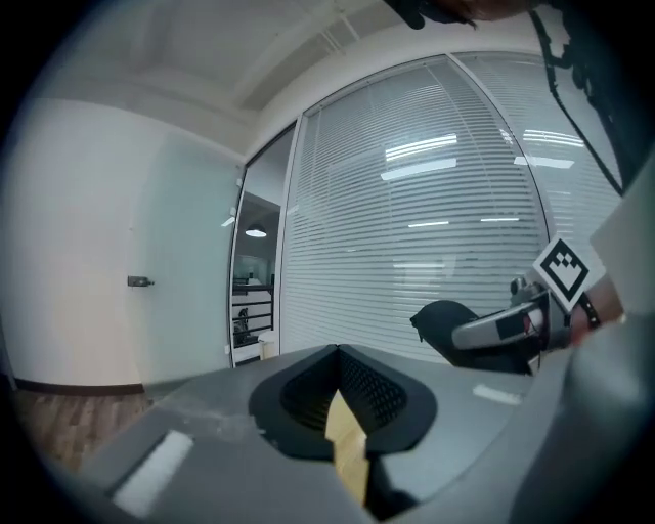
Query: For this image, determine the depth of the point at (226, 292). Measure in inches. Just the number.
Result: 51.8
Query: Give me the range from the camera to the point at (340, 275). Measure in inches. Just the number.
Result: 24.5
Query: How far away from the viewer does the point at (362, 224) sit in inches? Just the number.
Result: 23.2
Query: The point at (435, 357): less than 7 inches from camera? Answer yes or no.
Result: No.
